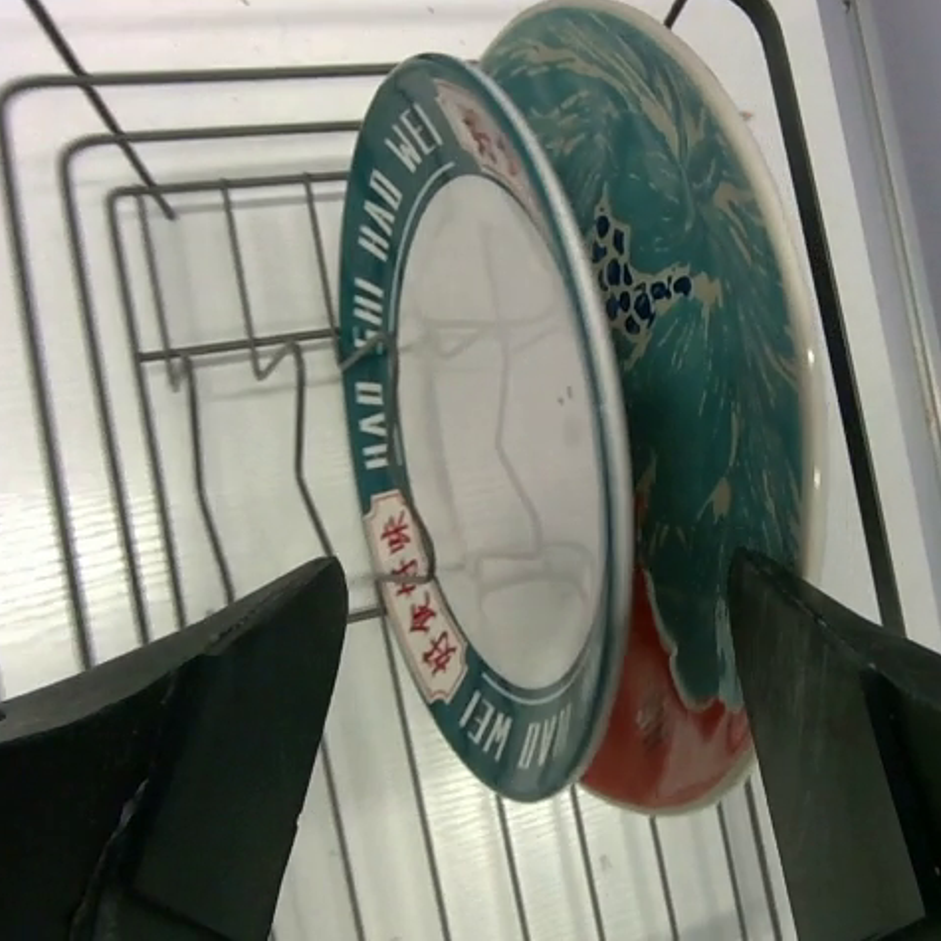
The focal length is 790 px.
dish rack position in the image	column 125, row 288
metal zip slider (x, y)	No metal zip slider in view.
